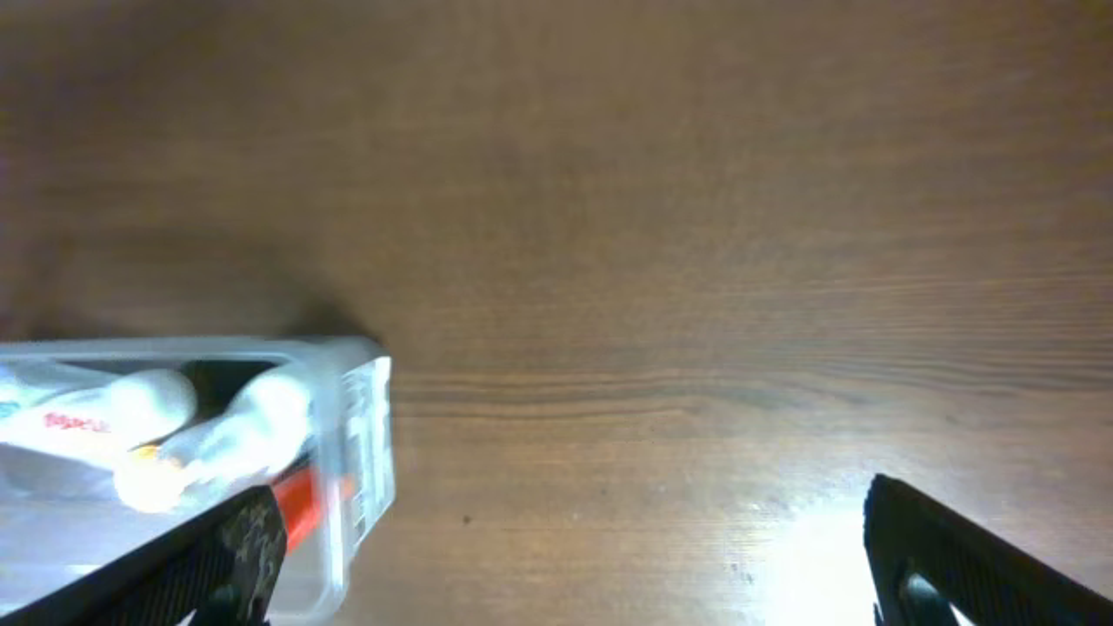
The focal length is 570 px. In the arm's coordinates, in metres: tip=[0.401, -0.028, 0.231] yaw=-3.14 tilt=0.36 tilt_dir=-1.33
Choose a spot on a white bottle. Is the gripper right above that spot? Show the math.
White bottle: pixel (82, 414)
Where the gripper would land: (590, 339)
Gap right in the picture ≈ -0.301 m
Gap up in the picture ≈ -0.047 m
Picture right, in the arm's axes = (cos(yaw), sin(yaw)) = (cos(-3.14), sin(-3.14)) = (-1.000, -0.002)
Picture up, in the arm's axes = (-sin(yaw), cos(yaw)) = (0.002, -1.000)
Move = gap right * picture right + gap up * picture up = -0.301 * (-1.000, -0.002) + (-0.047) * (0.002, -1.000) = (0.301, 0.048) m
Target = tip + move = (0.401, -0.028) + (0.301, 0.048) = (0.702, 0.020) m
Distance to move = sqrt(0.301^2 + 0.048^2) = 0.305 m
Lined up (within 0.02 m)? 0.305 >= 0.02, so no
